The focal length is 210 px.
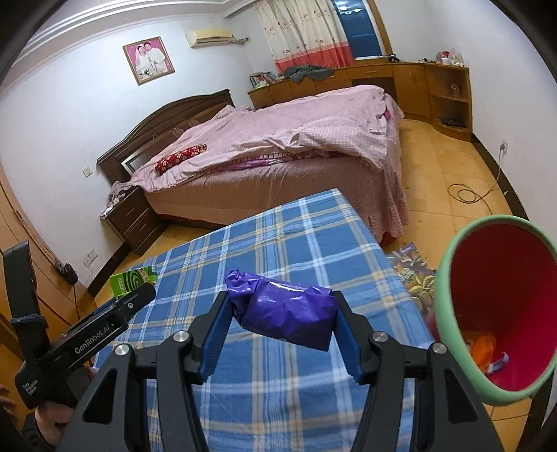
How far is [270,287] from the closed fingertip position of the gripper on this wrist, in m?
0.016

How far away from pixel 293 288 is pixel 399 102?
3.037 m

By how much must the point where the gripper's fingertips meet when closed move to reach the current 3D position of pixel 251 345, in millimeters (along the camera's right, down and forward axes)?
(-33, 82, 96)

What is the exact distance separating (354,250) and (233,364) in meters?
0.210

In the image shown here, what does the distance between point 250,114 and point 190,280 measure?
227.5 cm

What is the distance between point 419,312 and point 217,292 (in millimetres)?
269

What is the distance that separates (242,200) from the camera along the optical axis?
1.055 meters

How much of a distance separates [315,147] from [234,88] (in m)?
2.956

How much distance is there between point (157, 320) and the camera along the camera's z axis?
0.983ft

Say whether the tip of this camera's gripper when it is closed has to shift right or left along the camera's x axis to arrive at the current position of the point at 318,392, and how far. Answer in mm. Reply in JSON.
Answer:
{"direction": "right", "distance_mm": 36}

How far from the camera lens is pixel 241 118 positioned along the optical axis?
2.068 metres

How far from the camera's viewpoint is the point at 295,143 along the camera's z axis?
0.760 m

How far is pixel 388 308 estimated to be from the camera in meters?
0.200

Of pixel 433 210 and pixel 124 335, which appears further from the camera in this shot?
pixel 433 210

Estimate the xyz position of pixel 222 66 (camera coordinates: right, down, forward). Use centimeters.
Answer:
(-87.0, -268.9, 235.6)

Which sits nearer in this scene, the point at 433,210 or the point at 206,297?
the point at 206,297

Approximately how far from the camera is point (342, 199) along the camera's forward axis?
366 mm

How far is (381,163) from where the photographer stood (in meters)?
0.625

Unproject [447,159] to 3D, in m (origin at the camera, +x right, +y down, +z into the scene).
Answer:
(1.383, -0.676, 1.250)

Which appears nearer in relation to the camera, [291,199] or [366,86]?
[291,199]

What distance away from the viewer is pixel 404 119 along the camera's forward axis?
2104 mm

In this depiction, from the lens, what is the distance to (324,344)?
106 mm

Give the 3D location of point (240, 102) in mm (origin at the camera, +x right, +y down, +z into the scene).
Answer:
(-614, -2218, 2821)

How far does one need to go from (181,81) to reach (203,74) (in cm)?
41.2

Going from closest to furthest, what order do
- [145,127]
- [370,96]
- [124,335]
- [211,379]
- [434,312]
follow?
[434,312] → [211,379] → [124,335] → [370,96] → [145,127]

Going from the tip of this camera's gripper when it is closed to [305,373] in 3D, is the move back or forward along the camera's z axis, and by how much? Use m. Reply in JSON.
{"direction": "forward", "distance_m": 0.053}

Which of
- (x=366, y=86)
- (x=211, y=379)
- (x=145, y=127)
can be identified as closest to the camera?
(x=211, y=379)
